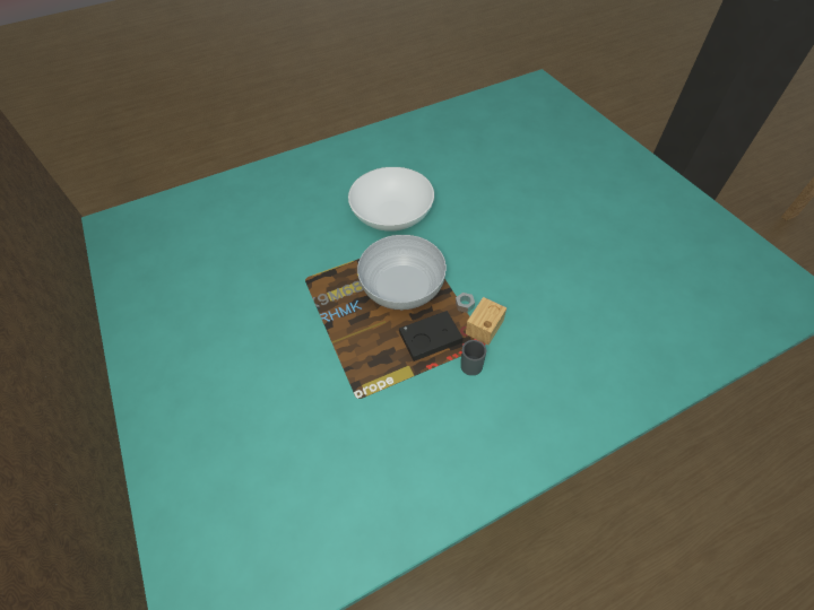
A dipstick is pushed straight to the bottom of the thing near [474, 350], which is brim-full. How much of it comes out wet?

48 millimeters

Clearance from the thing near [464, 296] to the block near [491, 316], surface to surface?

14 millimeters

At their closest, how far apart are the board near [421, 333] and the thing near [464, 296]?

24 millimeters

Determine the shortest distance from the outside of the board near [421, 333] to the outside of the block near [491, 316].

14 millimeters

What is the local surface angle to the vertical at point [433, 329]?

90°

